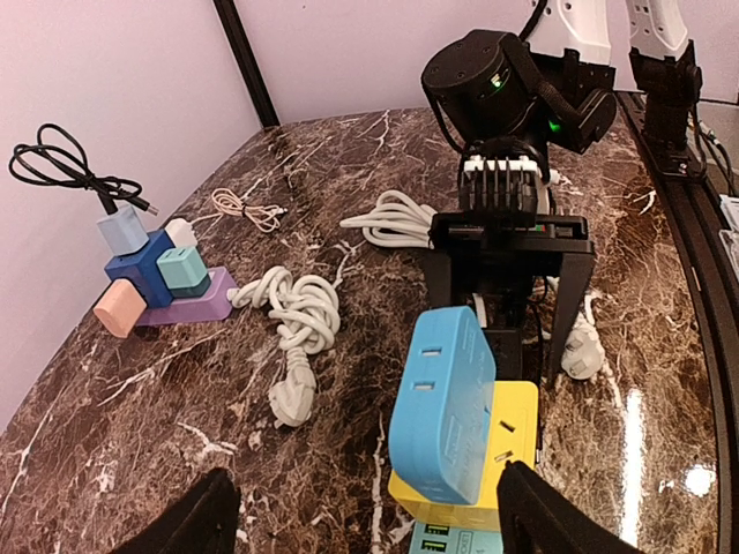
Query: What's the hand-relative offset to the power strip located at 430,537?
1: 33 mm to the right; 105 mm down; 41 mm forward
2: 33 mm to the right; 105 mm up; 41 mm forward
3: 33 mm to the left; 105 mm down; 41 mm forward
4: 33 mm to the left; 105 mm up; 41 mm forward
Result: 1
